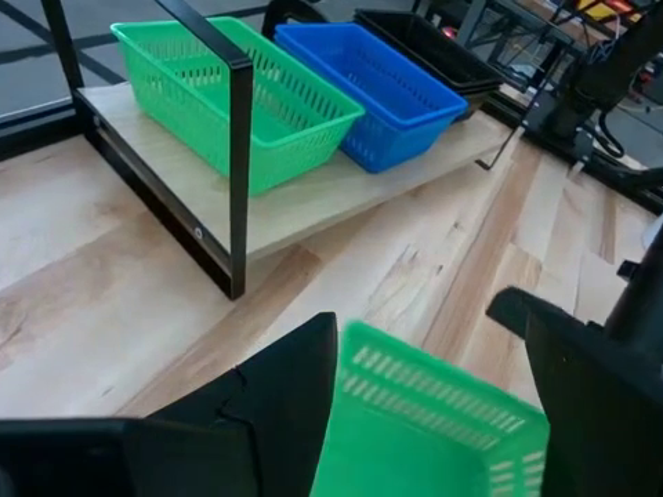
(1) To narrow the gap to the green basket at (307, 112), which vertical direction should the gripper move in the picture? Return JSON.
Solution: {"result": "up"}
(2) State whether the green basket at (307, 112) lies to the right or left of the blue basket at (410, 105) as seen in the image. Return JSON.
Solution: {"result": "left"}
